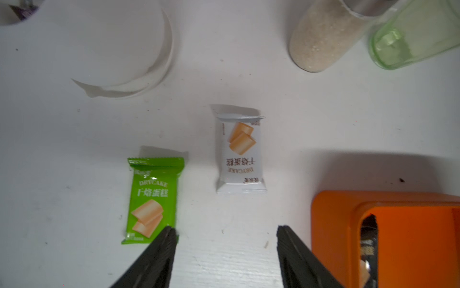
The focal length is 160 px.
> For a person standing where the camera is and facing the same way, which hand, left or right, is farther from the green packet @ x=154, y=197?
right
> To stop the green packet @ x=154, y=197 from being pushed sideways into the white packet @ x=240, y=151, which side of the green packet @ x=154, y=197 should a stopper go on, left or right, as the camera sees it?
right
